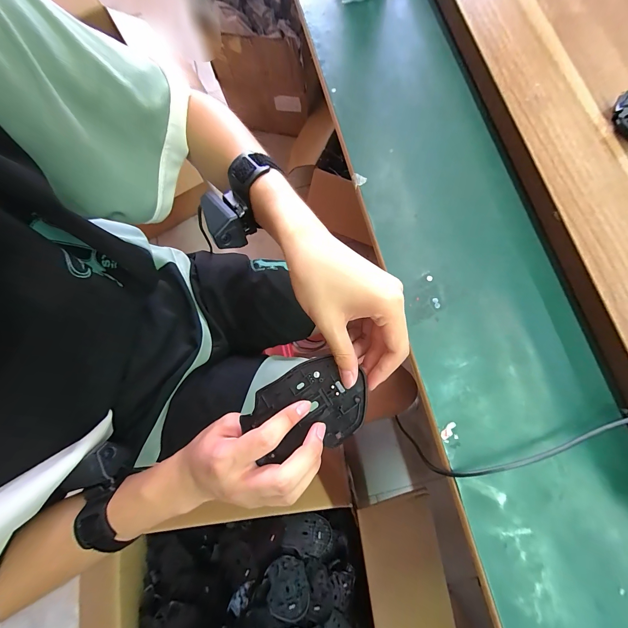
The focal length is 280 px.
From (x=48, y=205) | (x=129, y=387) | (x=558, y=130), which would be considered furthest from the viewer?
(x=129, y=387)

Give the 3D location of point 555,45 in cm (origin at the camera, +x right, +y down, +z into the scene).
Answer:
(28.5, -31.8, 33.3)

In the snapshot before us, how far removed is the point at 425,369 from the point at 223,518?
558 mm

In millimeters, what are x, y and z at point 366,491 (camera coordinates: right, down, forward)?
(163, 552, 873)

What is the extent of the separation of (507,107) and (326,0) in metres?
0.30

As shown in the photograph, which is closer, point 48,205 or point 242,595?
point 48,205

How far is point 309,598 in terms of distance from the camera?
1.740ft

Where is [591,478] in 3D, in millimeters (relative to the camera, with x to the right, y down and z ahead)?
(260, 155, 264)

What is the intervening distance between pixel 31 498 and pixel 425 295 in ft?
1.35

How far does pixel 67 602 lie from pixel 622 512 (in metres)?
1.57

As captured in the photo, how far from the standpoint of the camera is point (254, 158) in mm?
259

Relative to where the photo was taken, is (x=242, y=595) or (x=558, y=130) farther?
(x=242, y=595)

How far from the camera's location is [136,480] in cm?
27.9

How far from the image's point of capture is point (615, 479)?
0.863 ft

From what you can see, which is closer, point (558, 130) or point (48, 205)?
point (48, 205)

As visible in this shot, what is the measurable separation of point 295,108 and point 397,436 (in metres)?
1.23

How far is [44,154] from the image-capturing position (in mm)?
212

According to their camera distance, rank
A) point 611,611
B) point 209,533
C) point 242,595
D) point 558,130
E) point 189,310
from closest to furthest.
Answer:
point 611,611 → point 558,130 → point 189,310 → point 242,595 → point 209,533

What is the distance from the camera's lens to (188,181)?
0.82 m

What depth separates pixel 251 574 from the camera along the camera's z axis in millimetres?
555

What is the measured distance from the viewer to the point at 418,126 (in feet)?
1.18

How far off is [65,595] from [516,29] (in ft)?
6.00

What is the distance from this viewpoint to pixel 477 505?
0.869 ft
